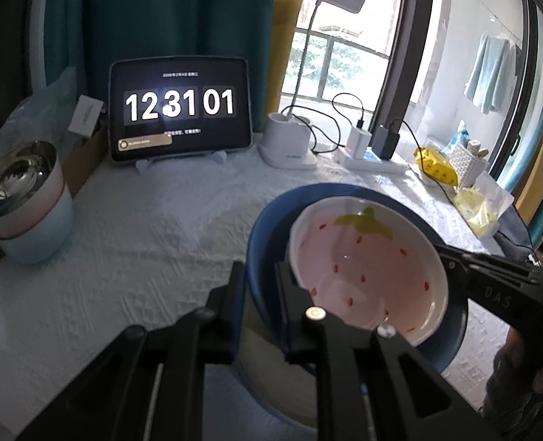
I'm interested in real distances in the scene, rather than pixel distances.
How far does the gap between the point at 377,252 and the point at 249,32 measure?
38.6cm

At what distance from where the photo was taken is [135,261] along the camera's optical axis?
206mm

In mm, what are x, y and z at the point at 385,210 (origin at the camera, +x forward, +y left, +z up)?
(175, -94, 7)

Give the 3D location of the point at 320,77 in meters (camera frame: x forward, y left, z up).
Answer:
(1.706, -0.446, 1.234)

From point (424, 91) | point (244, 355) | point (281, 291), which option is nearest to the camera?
point (281, 291)

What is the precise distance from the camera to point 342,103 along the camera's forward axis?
6.243 ft

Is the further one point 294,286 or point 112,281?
point 112,281

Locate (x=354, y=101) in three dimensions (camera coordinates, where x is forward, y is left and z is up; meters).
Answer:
(1.898, -0.813, 1.123)

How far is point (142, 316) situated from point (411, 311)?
21.6cm

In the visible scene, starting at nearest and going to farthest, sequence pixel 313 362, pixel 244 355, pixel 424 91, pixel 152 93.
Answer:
1. pixel 313 362
2. pixel 244 355
3. pixel 152 93
4. pixel 424 91

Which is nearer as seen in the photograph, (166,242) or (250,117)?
(166,242)

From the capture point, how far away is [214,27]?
0.933 ft

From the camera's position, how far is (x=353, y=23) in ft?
4.358

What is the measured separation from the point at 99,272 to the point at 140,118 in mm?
243

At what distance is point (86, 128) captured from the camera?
8.11 inches

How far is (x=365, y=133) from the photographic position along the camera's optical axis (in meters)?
0.397

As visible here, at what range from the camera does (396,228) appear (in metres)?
0.172

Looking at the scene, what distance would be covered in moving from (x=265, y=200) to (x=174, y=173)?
0.144 metres

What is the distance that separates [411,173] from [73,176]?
68.1 cm

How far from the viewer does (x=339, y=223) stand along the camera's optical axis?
180 mm

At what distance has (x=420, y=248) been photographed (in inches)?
6.10

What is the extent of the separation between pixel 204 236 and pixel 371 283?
7.02 inches

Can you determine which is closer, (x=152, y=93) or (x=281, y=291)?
(x=281, y=291)
